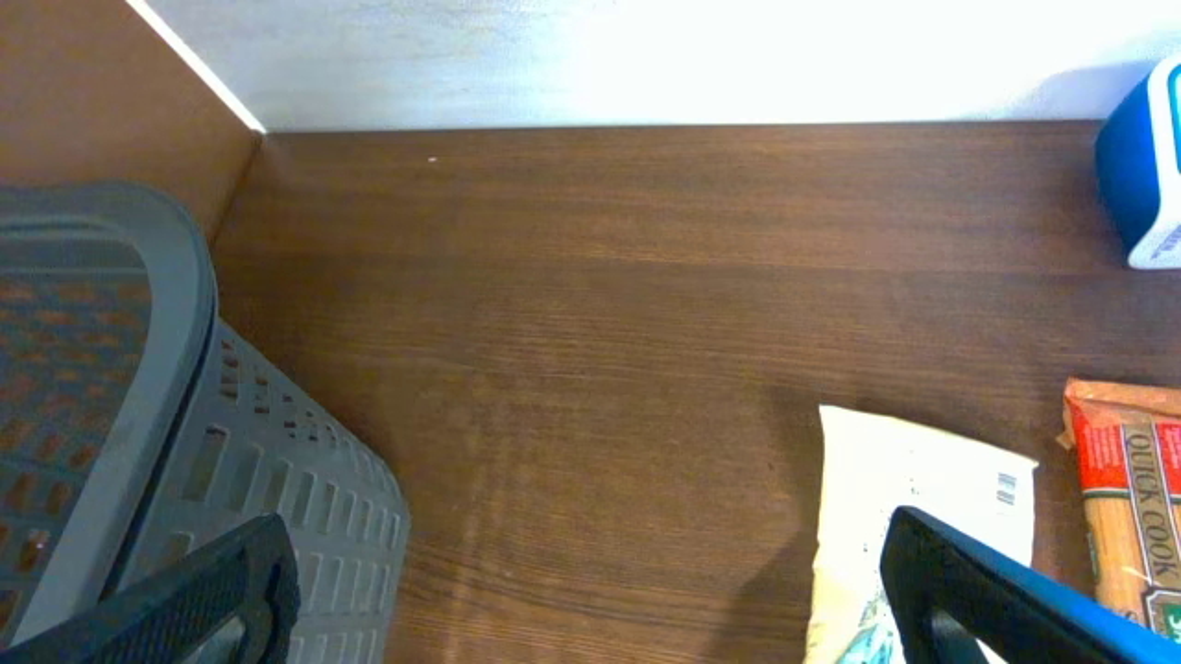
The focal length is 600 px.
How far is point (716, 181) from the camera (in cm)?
52.4
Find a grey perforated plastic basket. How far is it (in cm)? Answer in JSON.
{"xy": [137, 471], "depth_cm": 16.7}
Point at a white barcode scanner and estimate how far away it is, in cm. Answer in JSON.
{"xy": [1137, 146], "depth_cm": 42.2}
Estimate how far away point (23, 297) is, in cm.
29.4
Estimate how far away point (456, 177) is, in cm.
58.3
